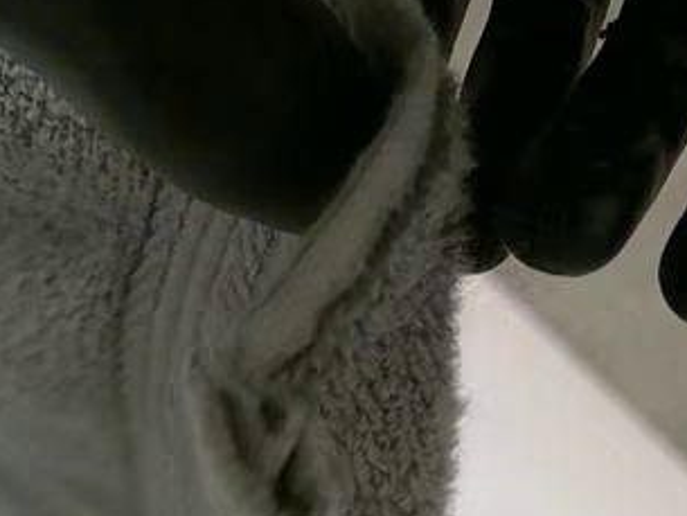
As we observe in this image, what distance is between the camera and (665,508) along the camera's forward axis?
0.638m

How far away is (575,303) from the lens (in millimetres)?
720

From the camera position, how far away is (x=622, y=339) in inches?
27.68

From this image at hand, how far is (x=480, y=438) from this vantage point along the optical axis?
59.8 cm

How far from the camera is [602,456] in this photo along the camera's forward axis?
0.647m

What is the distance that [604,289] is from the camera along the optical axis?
27.73 inches

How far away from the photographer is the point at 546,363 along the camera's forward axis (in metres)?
0.693

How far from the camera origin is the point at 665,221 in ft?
2.198

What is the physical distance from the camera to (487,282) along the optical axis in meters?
0.735
